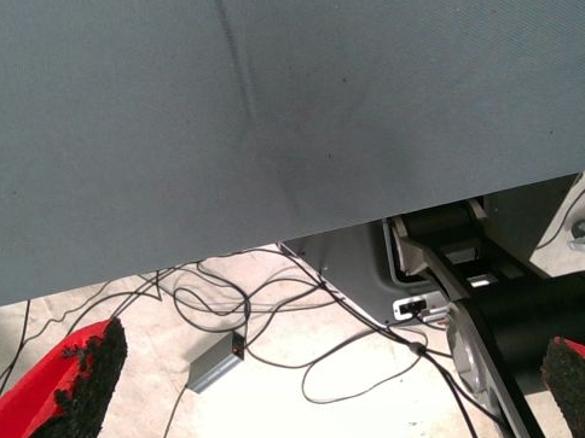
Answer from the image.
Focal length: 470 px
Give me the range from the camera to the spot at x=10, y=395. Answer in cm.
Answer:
~7.0 centimetres
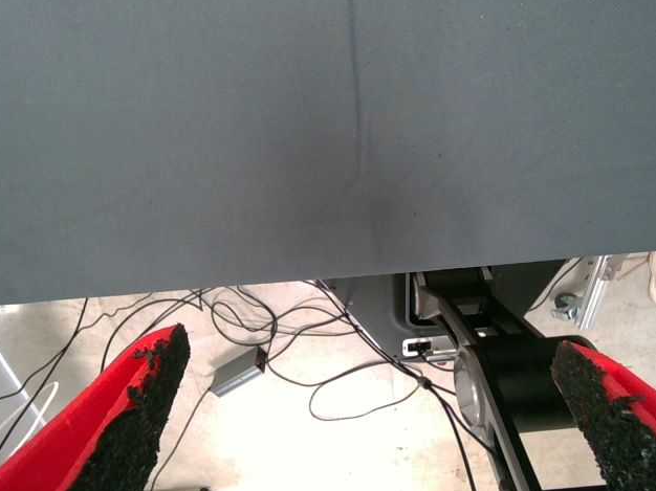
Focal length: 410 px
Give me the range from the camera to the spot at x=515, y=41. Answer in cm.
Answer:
~20.5 centimetres
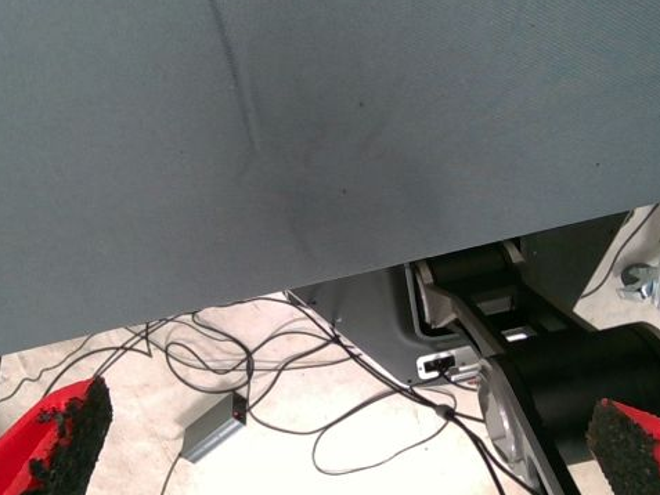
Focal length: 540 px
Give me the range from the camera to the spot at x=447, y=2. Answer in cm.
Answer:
~20.6 centimetres
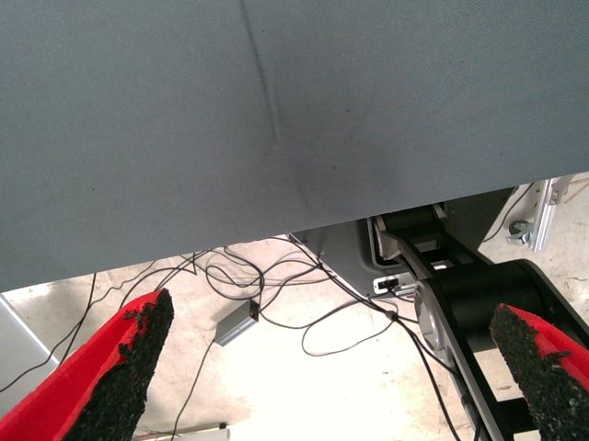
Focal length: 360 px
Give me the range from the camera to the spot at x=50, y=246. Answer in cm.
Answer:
~24.7 centimetres
